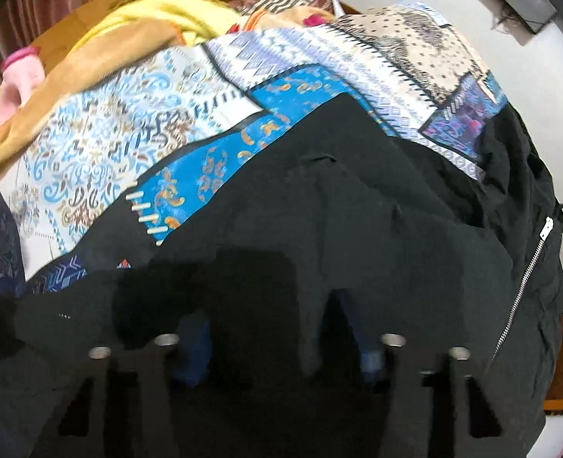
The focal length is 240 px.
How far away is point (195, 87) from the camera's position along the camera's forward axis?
0.571ft

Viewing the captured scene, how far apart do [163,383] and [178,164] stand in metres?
0.132

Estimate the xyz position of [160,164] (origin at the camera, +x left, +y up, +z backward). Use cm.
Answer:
(8.0, 4.4, -14.0)

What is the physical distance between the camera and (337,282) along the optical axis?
0.365ft

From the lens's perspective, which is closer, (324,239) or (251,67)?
(324,239)

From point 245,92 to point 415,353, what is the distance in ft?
0.725

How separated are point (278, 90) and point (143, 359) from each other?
0.226 meters

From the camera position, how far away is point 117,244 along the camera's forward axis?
12.8 centimetres

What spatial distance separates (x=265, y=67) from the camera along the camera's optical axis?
7.99 inches

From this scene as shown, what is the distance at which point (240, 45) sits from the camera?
0.196m

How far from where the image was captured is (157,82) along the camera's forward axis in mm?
154

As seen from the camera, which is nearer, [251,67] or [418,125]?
[251,67]

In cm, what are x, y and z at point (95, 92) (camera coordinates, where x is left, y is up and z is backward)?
(15.0, 11.3, -12.4)

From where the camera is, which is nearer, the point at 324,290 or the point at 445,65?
the point at 324,290

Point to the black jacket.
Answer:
[362, 227]

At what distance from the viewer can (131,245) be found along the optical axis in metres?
0.129

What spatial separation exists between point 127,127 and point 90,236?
86mm

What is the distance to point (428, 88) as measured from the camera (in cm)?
24.1
